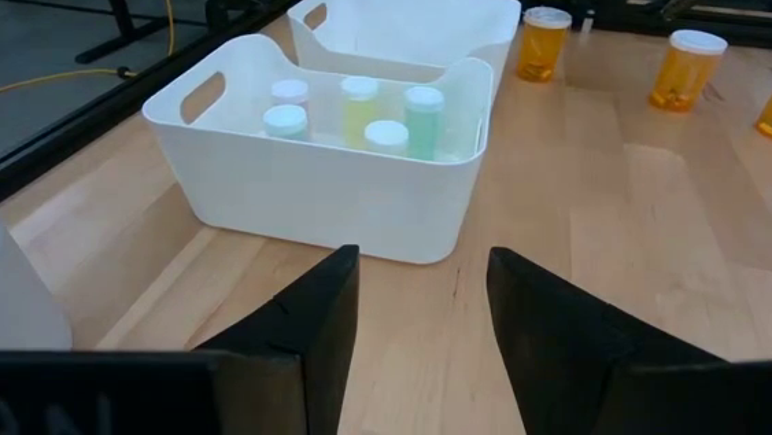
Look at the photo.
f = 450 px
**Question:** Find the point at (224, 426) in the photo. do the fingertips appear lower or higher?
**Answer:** Higher.

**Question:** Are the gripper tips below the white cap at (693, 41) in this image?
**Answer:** Yes.

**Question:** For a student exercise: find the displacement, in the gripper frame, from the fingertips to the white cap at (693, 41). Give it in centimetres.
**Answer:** Right 26.8 cm / up 4.7 cm / forward 32.5 cm.

